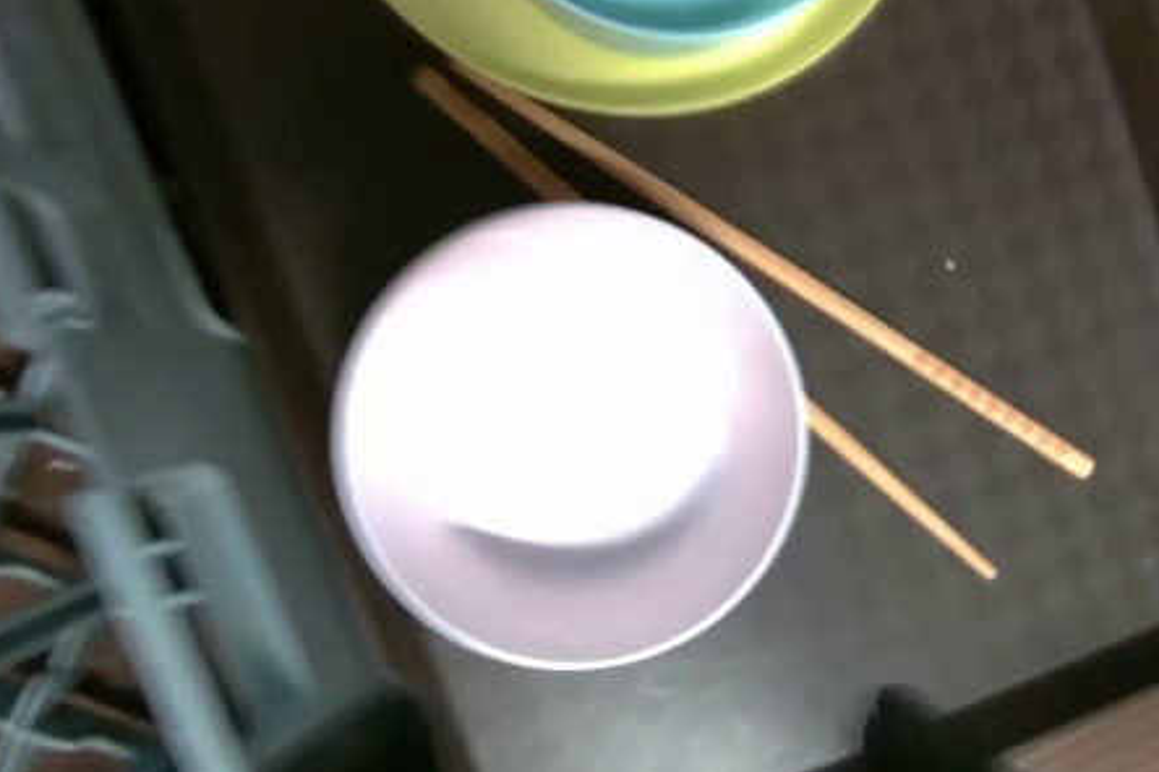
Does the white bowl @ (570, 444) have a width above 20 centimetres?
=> no
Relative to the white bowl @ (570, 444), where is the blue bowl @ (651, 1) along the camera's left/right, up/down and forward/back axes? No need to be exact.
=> right: 2 centimetres; up: 14 centimetres; back: 1 centimetre
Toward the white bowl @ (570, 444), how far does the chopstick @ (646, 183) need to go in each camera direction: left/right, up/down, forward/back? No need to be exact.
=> left: 2 centimetres; down: 8 centimetres; forward: 0 centimetres
